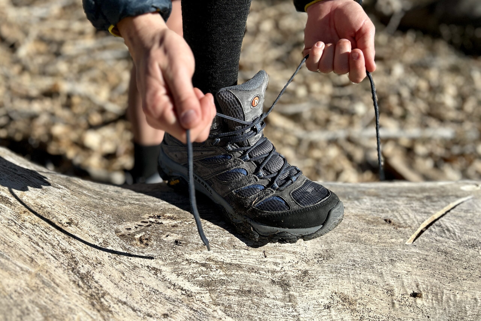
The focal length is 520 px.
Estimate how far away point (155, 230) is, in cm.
68.4
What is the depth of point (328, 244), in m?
0.71
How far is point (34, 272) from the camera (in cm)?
57.4
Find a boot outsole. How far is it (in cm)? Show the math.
Location: (251, 225)
Opposite edges: (160, 176), (329, 231)
Size in pixels = √((329 - 160)² + (231 - 176)²) = 178 px
Real size ≈ 23.7 cm
Distance = focal length × real size / size in pixels = 520 × 23.7 / 178 = 69.2 cm
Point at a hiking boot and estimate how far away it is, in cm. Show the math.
Location: (252, 173)
Opposite edges: (165, 134), (320, 235)
Size in pixels = √((320 - 165)² + (235 - 134)²) = 185 px
Real size ≈ 25.2 cm
Distance = focal length × real size / size in pixels = 520 × 25.2 / 185 = 70.8 cm
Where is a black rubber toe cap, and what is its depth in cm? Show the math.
Location: (297, 215)
Opposite edges: (254, 220), (337, 203)
Size in pixels = √((337 - 254)² + (220 - 203)²) = 85 px
Real size ≈ 11.1 cm
Distance = focal length × real size / size in pixels = 520 × 11.1 / 85 = 67.9 cm
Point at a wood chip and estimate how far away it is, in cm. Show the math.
Location: (436, 217)
Opposite edges: (406, 241), (471, 195)
Size in pixels = √((471 - 406)² + (241 - 195)²) = 80 px
Real size ≈ 12.2 cm
Distance = focal length × real size / size in pixels = 520 × 12.2 / 80 = 79.3 cm
